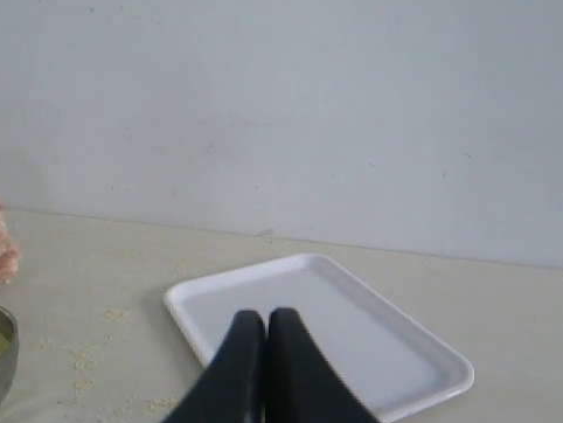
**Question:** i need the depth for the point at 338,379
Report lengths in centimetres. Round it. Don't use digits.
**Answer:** nine centimetres

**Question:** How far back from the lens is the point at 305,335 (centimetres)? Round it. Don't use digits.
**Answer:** ten centimetres

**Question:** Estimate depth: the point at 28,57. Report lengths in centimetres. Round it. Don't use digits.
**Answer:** seventy-one centimetres

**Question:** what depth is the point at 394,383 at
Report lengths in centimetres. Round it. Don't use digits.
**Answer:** forty-seven centimetres

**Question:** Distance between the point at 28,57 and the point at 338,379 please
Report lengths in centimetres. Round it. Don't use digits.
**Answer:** seventy-three centimetres

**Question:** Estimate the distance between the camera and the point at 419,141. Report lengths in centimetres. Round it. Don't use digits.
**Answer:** sixty-three centimetres

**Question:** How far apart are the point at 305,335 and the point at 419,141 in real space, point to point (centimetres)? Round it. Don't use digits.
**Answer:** fifty-six centimetres

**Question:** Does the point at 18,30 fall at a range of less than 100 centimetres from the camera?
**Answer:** yes

